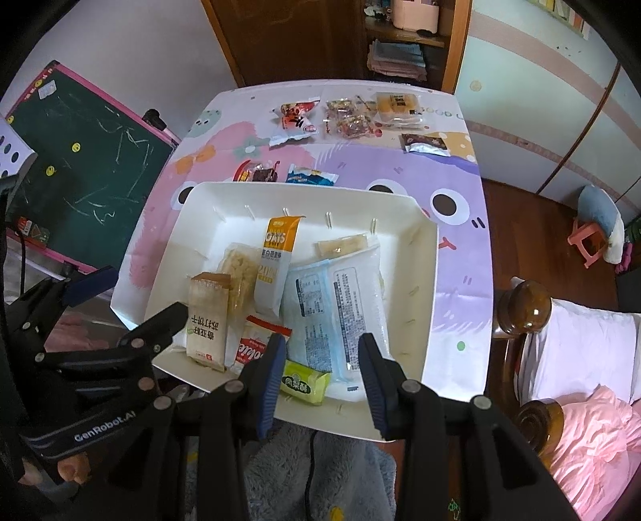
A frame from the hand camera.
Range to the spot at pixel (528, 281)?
15.0 in

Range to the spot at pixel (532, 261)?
36.2 in

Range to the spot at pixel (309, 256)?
12.9 in

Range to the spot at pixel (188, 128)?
40.7 in

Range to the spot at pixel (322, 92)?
17.9 in

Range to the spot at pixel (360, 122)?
14.6 in

